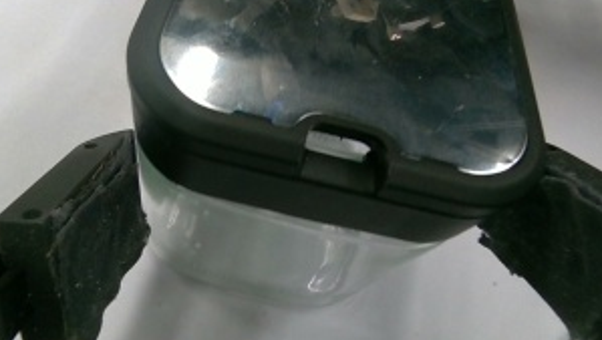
<question>Tell me how far into the scene the lid @ (343, 29) sits, measured from the camera. (in millimeters)</question>
<answer>85 mm.</answer>
<question>Tell me how far into the scene point (542, 79) sits, measured from the camera. (in millimeters)</question>
<answer>230 mm.</answer>
<question>Say how far the lid @ (343, 29) is from point (238, 298). (in millimeters)</question>
<answer>91 mm.</answer>
<question>Kindly provide the distance between point (542, 79) and point (403, 188). (in millimeters)</question>
<answer>195 mm.</answer>
<question>Tell me if point (403, 188) is nearer to the camera than 100 mm.</question>
<answer>Yes.</answer>
<question>Work out how far point (582, 272) is from the camera's viewpoint. (in millimeters)</question>
<answer>80 mm.</answer>
